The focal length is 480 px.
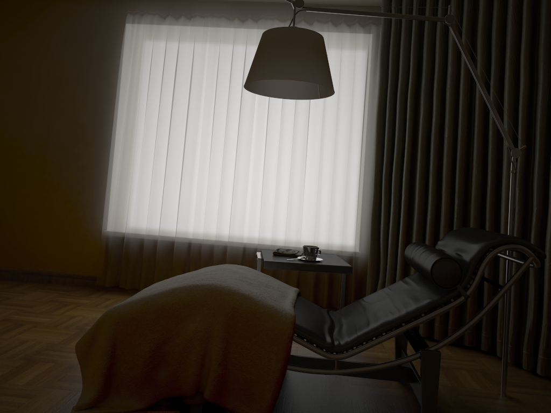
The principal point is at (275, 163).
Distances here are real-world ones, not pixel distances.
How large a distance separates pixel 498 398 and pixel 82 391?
1.88 metres

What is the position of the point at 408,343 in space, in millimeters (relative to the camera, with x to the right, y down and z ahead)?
(849, 1149, 3028)

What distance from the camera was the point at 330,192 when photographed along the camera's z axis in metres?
3.73

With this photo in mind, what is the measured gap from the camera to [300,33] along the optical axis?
7.27 ft

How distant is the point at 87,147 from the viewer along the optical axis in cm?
401

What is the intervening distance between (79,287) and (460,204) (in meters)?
3.02

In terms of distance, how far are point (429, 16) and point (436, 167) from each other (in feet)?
3.81

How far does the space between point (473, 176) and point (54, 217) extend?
329 centimetres

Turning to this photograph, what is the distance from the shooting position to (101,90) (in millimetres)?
4035

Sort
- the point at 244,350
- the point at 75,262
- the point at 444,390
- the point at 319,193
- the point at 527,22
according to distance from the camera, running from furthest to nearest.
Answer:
the point at 75,262
the point at 319,193
the point at 527,22
the point at 444,390
the point at 244,350

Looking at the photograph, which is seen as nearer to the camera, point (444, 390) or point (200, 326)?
point (200, 326)

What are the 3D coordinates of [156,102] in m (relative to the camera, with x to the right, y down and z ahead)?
(-0.98, -0.50, 3.91)

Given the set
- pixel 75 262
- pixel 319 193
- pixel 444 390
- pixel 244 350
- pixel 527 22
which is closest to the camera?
pixel 244 350

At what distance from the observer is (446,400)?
220 centimetres

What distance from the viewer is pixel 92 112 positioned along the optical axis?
13.2ft

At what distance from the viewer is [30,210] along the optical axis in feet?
13.2

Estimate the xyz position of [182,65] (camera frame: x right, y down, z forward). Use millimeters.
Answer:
(-763, -805, 3908)

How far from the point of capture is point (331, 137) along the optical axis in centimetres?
377

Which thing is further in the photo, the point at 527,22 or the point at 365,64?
the point at 365,64

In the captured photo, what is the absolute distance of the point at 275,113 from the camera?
3809 mm

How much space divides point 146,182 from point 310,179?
134cm

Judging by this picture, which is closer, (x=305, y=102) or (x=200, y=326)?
(x=200, y=326)

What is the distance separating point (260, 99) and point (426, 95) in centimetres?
128
